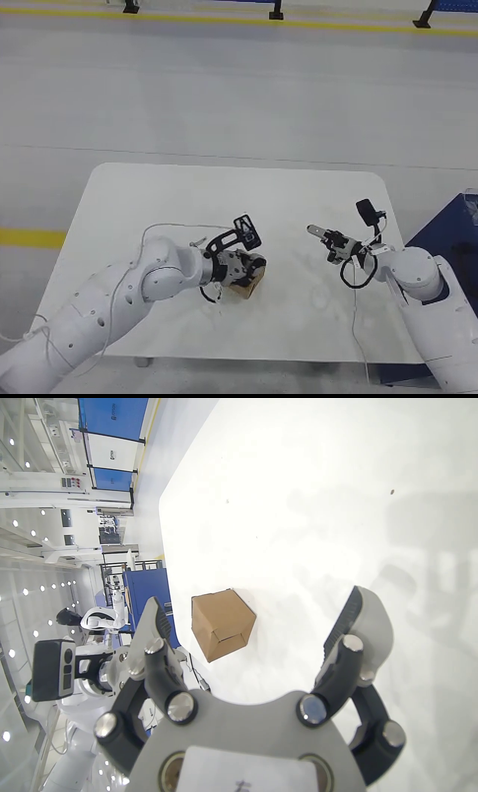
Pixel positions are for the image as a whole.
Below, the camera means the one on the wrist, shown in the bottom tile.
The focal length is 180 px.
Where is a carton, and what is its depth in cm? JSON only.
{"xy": [222, 626], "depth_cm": 27.0}
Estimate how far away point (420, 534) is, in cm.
13.5
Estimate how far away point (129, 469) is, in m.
4.227
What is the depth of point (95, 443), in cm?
327.1
